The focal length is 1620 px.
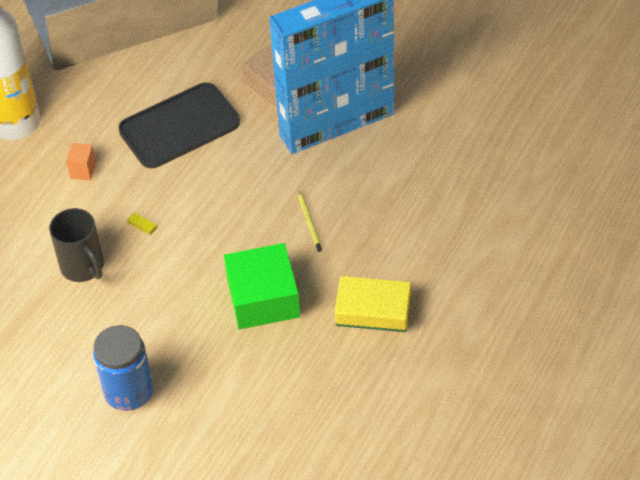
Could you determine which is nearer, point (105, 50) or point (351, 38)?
point (351, 38)

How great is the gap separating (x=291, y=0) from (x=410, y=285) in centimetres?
72.0

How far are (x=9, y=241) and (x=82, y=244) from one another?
191mm

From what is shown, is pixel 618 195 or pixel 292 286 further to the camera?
pixel 618 195

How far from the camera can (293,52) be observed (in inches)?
102.41

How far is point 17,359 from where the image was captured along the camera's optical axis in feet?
8.37

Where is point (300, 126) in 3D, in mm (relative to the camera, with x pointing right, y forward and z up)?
(-33, 2744, 193)

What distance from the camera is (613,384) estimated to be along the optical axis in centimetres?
248.1

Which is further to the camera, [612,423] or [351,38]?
[351,38]

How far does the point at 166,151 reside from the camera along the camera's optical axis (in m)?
2.80

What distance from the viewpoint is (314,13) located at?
101.98 inches

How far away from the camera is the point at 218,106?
2.86m

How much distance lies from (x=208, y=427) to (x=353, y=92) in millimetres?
646

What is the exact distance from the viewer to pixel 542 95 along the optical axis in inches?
112.34

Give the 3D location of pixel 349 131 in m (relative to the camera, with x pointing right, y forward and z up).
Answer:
(0.051, 2.815, 0.189)

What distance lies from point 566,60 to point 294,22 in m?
0.58

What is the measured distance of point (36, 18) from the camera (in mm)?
3002
